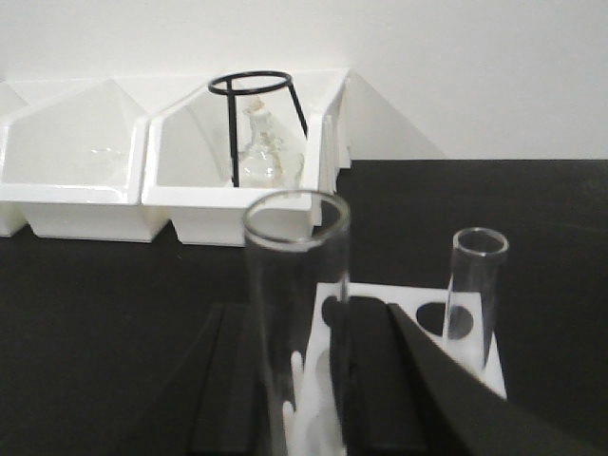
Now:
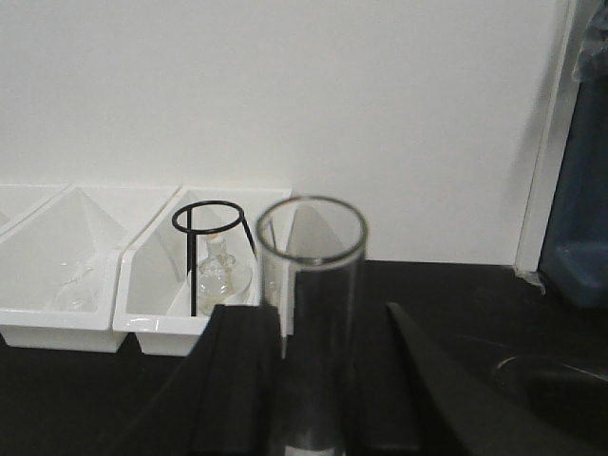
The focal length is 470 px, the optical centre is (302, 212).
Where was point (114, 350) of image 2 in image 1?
[148, 239]
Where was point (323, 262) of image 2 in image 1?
moved
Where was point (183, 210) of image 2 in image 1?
[222, 80]
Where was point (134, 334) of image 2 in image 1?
[170, 222]
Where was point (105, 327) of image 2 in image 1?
[134, 201]
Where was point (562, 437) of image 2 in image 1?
on the gripper
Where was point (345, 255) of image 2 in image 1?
moved
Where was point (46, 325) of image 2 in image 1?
[68, 201]
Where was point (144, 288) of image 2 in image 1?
[179, 166]
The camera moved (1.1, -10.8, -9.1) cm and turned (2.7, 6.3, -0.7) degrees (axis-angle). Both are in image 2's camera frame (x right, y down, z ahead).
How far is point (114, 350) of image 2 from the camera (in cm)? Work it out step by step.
Match in image 1: (148, 239)
Lens distortion: small
With the camera's turn undone = (148, 239) rotated by (-2.7, -6.3, 0.7) degrees = (87, 261)
Disparity in y = 261 − 350 = -89 px
Pixels from centre = 261 − 212 = 49 px
Depth = (focal length × move down − pixels from centre × move ahead) / disparity = (470 × (-10.8) − 49 × (-9.1)) / (-89) = (-5076 − (-445.9)) / (-89) = -4630.1 / (-89) = 52.0 cm
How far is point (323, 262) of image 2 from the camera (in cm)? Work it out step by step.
Match in image 1: it moved, so can't triangulate
Estimated depth ≈ 8.8 cm
